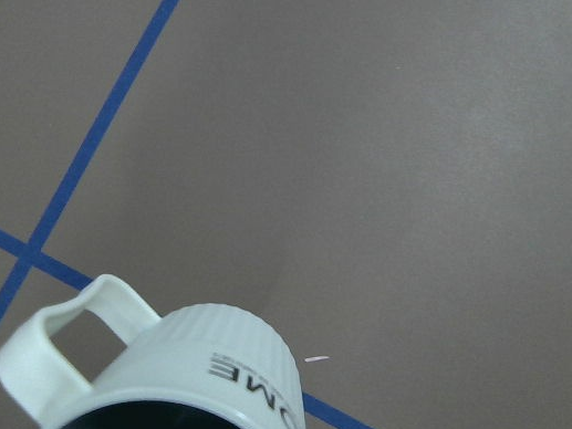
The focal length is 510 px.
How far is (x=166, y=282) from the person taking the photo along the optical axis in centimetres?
31.6

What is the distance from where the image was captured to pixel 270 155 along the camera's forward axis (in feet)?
1.087

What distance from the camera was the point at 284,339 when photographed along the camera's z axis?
12.46 inches

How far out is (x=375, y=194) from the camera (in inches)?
13.06

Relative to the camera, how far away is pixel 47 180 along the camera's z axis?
12.63 inches

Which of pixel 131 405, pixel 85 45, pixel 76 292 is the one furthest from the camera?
pixel 85 45

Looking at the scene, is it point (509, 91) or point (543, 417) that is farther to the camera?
point (509, 91)

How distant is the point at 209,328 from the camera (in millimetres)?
141

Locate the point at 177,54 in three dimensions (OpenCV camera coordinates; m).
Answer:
(-0.072, -0.106, 0.337)

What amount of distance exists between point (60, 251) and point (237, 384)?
236 millimetres

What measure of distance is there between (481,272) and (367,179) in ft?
0.303

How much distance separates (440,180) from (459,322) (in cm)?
9.0

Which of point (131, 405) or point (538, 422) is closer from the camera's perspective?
point (131, 405)

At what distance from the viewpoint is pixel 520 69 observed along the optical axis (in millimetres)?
348

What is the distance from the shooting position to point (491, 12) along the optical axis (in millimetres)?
353

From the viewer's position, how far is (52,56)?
0.332 metres

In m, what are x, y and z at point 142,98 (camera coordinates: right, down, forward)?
(-0.094, -0.076, 0.332)

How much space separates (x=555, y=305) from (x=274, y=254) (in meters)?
0.179

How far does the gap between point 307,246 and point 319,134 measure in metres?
0.073

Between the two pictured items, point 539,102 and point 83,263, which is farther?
point 539,102

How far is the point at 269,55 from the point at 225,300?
0.163 meters

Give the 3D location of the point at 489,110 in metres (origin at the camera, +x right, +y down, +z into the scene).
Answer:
(0.134, -0.069, 0.343)

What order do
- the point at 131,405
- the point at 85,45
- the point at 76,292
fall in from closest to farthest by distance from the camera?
the point at 131,405, the point at 76,292, the point at 85,45
